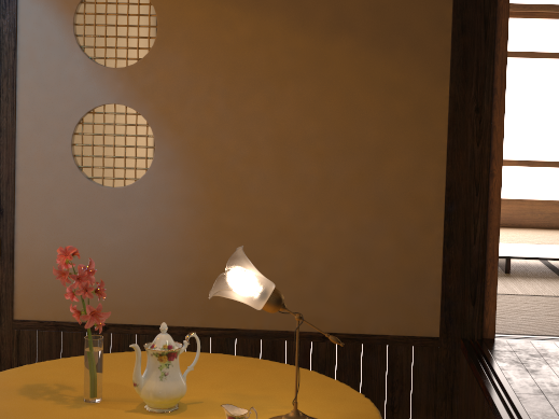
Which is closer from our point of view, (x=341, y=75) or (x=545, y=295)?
(x=341, y=75)

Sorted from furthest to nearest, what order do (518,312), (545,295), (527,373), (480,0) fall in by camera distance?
(545,295) > (518,312) > (480,0) > (527,373)

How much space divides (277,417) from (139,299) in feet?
7.25

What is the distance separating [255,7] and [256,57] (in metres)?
0.25

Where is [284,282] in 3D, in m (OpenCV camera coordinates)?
(0.03, 0.36, 4.78)

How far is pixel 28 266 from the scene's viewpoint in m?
4.85

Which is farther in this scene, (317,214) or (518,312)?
(518,312)

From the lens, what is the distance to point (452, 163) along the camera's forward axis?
4656 mm

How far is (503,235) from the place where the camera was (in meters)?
8.36

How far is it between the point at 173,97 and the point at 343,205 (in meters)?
0.99

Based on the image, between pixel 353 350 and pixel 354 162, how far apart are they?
0.94m

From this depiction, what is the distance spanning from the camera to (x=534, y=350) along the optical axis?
4.57 meters

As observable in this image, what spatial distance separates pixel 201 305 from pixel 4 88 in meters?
1.46

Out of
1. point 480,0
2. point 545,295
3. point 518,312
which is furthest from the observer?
point 545,295

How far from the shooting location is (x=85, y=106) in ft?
15.5

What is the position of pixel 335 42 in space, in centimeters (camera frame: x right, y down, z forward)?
(27, -82, 462)

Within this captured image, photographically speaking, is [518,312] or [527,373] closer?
[527,373]

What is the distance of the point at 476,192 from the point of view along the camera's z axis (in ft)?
15.3

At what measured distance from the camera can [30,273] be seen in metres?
4.85

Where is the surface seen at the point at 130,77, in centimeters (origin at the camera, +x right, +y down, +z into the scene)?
(-74, -66, 470)

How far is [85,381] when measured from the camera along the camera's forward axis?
2855 mm

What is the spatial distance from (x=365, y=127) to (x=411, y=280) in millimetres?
791

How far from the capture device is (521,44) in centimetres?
1285
